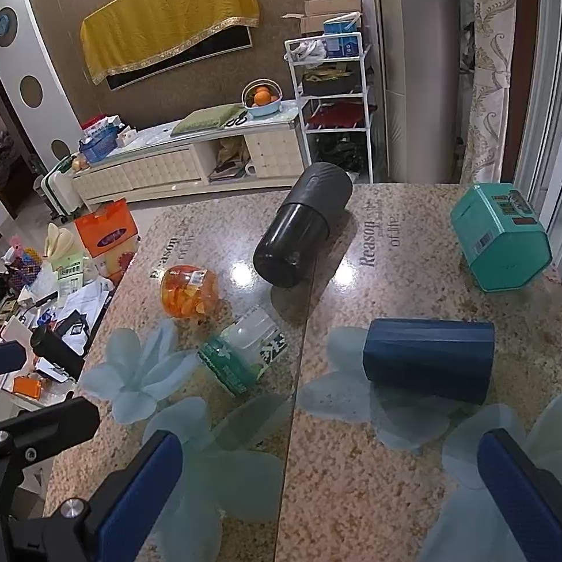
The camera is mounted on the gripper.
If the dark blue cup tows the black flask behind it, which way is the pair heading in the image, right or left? right
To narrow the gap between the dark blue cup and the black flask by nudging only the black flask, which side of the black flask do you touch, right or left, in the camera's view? left
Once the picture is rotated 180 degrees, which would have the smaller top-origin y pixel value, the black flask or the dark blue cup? the dark blue cup
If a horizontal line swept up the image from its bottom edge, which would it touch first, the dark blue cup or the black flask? the dark blue cup
